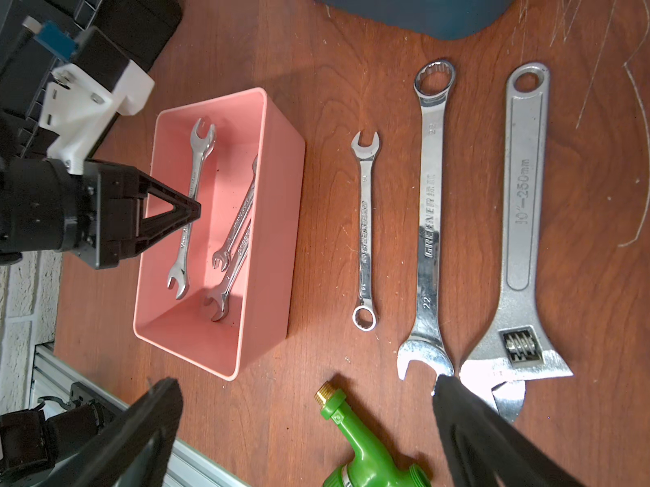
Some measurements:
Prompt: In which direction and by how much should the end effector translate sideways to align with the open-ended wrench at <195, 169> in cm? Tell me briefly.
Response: 13.1 cm left or so.

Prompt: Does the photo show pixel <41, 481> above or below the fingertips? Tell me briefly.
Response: Pixel <41, 481> appears below the fingertips in the photo.

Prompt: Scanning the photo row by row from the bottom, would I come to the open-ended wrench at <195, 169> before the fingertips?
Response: No.

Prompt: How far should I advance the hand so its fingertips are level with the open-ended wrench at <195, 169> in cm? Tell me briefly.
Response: Looks like 23.9 cm.

